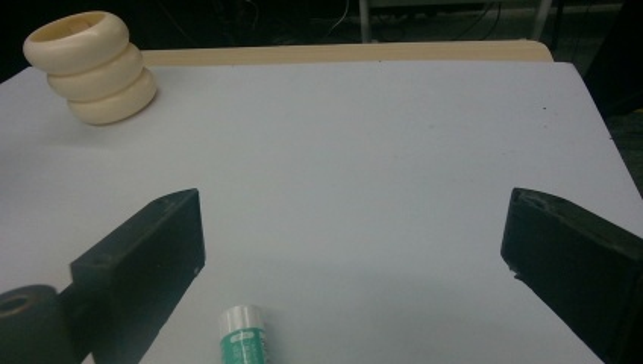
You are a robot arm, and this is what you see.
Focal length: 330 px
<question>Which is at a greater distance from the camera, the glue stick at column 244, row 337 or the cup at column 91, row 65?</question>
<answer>The cup</answer>
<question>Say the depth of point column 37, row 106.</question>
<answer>45.1 centimetres</answer>
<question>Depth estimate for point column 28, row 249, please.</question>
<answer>27.1 centimetres</answer>
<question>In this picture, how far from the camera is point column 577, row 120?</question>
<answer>28.1 centimetres</answer>
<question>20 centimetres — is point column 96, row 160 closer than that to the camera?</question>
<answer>No</answer>
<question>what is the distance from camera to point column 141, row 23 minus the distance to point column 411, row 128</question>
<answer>86.3 centimetres</answer>
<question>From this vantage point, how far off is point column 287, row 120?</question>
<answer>34.2 centimetres</answer>
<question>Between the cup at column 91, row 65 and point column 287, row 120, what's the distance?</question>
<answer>21.5 centimetres</answer>
